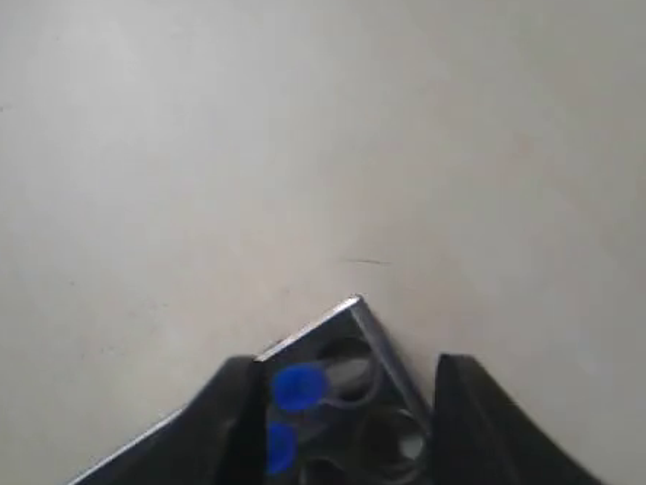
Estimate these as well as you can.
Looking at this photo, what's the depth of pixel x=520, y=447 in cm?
That's 8.8 cm.

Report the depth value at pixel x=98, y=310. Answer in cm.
About 32.2 cm from the camera.

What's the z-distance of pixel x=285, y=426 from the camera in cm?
21.5 cm.

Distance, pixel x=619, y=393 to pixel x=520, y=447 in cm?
22.3 cm or so.

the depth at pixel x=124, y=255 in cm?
About 32.6 cm from the camera.

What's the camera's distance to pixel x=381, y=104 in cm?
Roughly 32.4 cm.

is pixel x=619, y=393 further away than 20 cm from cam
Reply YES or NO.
YES

